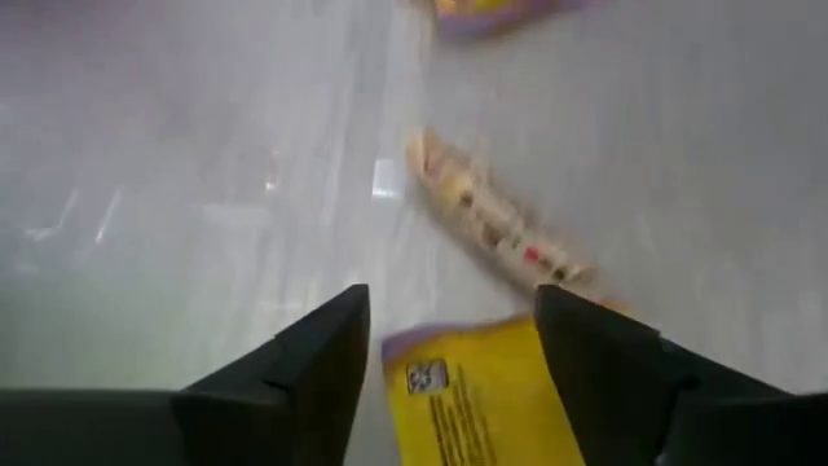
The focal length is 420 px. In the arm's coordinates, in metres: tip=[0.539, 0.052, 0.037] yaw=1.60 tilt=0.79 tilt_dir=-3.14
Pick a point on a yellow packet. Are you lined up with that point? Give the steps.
Yellow packet: pixel (467, 401)
Going straight down, the gripper lands at: (447, 332)
Error right in the picture ≈ 0.004 m
Error up in the picture ≈ -0.021 m
Picture right, in the arm's axes = (cos(yaw), sin(yaw)) = (cos(1.60), sin(1.60)) = (-0.029, 1.000)
Picture up, in the arm's axes = (-sin(yaw), cos(yaw)) = (-1.000, -0.029)
Move = error right × picture right + error up × picture up = 0.004 × (-0.029, 1.000) + (-0.021) × (-1.000, -0.029) = (0.021, 0.005) m
Target = tip + move = (0.539, 0.052) + (0.021, 0.005) = (0.560, 0.057) m
Length of the move = √(0.021² + 0.005²) = 0.022 m
Lined up (within 0.02 m)? 0.022 ≥ 0.02, so no
